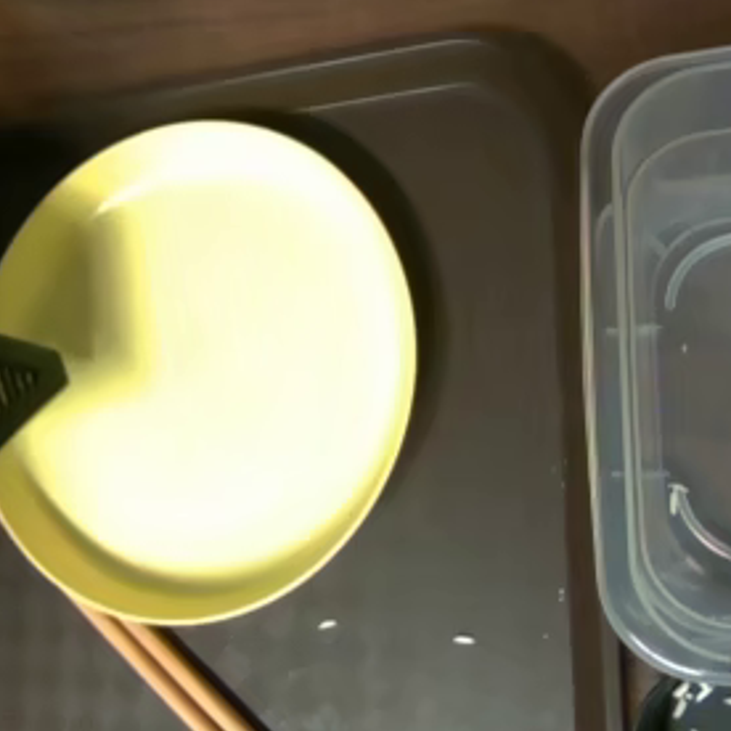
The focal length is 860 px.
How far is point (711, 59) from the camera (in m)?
0.18
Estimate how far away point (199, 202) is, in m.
0.34
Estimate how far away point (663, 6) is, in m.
0.29
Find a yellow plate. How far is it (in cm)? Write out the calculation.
Position in the image: (199, 271)
Edges: (198, 123), (198, 621)
Span in the image = 621 - 123 = 498 px
True span ≈ 18.6 cm
Distance from the camera = focal length * true span / span in the image = 860 * 18.6 / 498 = 32.1 cm
